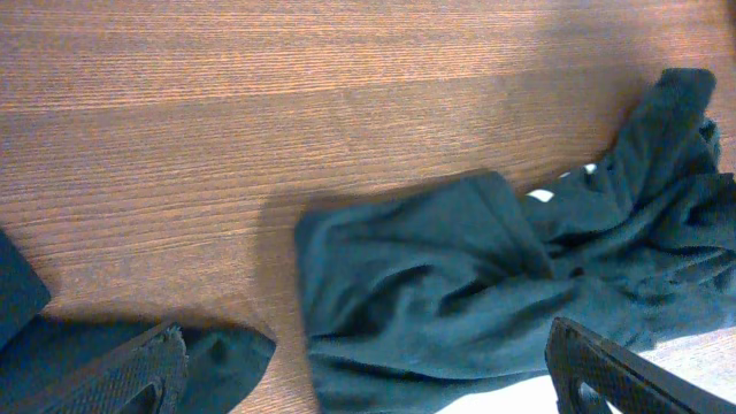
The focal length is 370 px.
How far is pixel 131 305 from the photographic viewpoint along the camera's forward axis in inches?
9.71

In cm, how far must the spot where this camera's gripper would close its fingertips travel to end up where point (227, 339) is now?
18.1

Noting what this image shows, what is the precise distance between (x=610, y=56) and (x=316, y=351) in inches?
15.57

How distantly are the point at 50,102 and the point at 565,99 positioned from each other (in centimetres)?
41.7

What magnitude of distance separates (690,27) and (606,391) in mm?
512

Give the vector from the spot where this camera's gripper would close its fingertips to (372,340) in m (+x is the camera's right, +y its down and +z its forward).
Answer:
(0.003, 0.062, 0.172)

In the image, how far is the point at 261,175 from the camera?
0.910 ft

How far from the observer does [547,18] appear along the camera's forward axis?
0.360 metres

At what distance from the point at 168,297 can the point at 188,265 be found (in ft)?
0.080

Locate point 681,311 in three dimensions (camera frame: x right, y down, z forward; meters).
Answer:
(0.288, 0.095, 0.341)

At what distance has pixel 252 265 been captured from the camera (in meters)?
0.269

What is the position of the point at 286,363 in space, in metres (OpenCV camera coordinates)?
(-0.059, 0.112, 0.267)

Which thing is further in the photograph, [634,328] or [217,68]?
[634,328]

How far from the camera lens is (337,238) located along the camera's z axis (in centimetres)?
27.8

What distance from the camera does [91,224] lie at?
0.247 metres

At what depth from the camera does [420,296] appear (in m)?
0.281

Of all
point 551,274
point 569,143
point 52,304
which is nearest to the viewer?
point 52,304

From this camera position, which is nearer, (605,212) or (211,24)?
(211,24)

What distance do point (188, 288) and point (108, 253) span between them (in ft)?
0.182

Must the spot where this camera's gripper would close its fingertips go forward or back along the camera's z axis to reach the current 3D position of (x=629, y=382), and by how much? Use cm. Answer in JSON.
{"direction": "back", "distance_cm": 2.9}

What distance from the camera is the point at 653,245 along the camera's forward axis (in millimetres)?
336

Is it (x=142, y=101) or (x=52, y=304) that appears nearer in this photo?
(x=52, y=304)

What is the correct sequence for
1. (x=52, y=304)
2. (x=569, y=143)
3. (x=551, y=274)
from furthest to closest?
(x=569, y=143) > (x=551, y=274) > (x=52, y=304)

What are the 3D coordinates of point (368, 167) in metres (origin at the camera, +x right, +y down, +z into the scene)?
(0.000, -0.032, 0.298)

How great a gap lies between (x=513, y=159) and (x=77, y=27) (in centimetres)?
35.1

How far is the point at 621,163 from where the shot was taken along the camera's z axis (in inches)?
13.58

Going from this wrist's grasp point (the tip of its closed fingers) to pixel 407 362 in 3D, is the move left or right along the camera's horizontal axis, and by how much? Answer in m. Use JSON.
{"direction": "right", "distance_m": 0.030}
